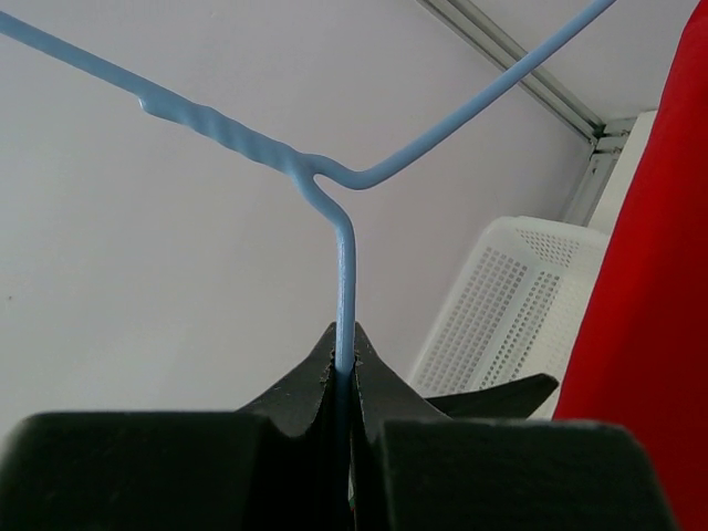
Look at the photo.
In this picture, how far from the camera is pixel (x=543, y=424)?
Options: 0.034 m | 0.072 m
0.034 m
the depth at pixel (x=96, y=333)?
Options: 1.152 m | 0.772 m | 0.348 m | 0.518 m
0.518 m
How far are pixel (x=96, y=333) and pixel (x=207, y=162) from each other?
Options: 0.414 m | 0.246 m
0.246 m
